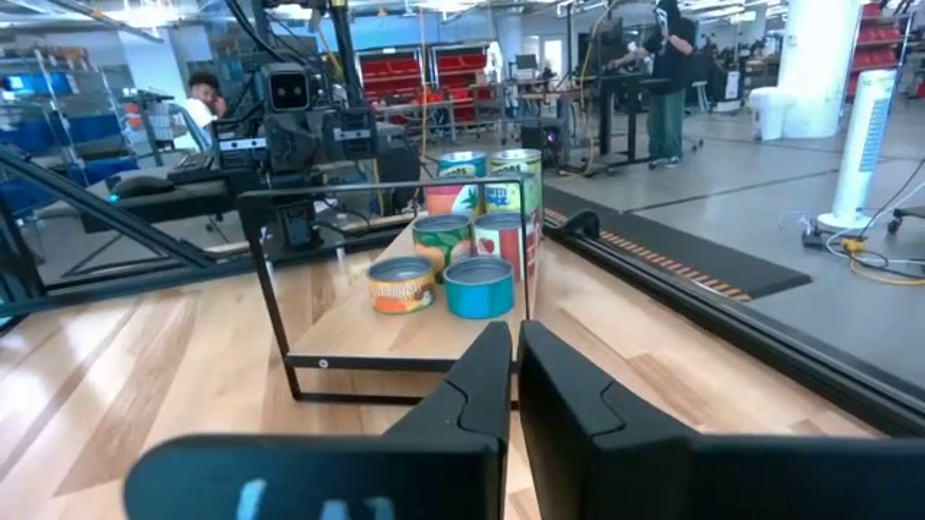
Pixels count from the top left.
Q: Ignoring left-right and up-down, how far ahead of the fingers along the gripper's pointing direction is the blue fish can at pixel (x=477, y=276)?
A: 302 mm
Q: Compute the lateral displacement of the blue fish can at pixel (x=477, y=276) from the center of the fingertips.
A: left: 4 mm
